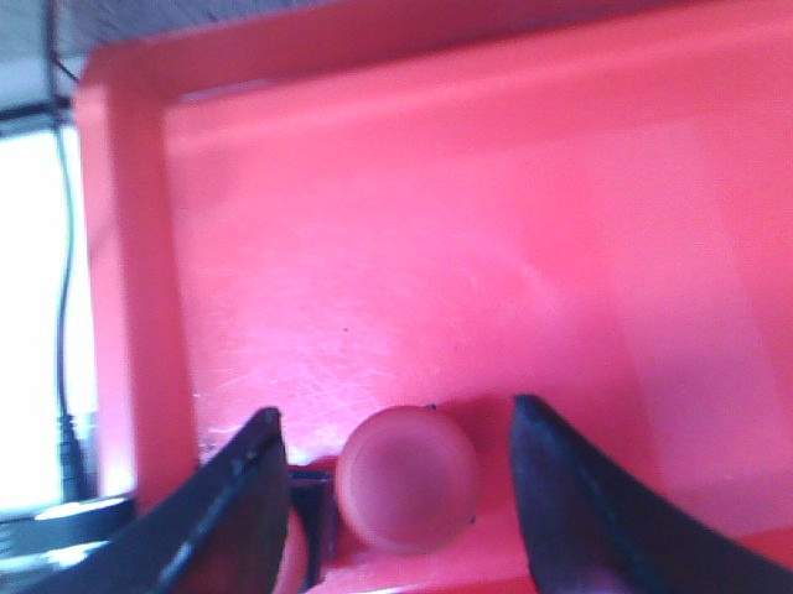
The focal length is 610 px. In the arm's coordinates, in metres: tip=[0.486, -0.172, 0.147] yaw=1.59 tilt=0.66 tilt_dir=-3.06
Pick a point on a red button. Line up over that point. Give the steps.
Red button: at (409, 477)
Going straight down, the gripper lands at: (417, 456)
Error right in the picture: about -0.002 m
Error up in the picture: about -0.006 m
Picture right, in the arm's axes = (cos(yaw), sin(yaw)) = (cos(1.59), sin(1.59)) = (-0.019, 1.000)
Picture up, in the arm's axes = (-sin(yaw), cos(yaw)) = (-1.000, -0.019)
Move = error right * picture right + error up * picture up = -0.002 * (-0.019, 1.000) + (-0.006) * (-1.000, -0.019) = (0.006, -0.002) m
Goal = tip + move = (0.486, -0.172) + (0.006, -0.002) = (0.492, -0.174) m
Distance to move = sqrt(0.006^2 + (-0.002)^2) = 0.006 m
Lined up before the move (within 0.02 m)? 0.006 < 0.02, so yes
